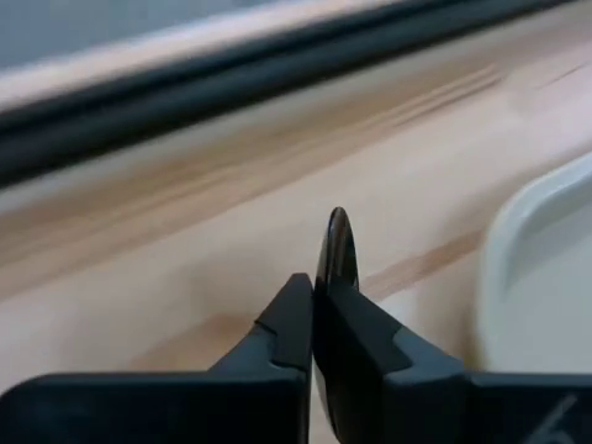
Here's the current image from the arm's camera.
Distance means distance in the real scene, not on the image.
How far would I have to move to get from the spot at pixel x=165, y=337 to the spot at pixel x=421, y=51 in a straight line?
18.0 cm
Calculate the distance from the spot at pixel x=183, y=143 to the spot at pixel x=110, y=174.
3.1 cm
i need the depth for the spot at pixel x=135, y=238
15.4 cm
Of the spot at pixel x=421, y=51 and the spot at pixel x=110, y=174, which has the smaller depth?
the spot at pixel x=110, y=174
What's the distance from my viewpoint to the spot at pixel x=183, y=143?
16.5 cm
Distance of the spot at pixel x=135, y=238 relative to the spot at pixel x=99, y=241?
1.3 cm
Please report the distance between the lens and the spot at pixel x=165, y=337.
14.8 cm
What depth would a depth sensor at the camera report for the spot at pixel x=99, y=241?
15.1 cm
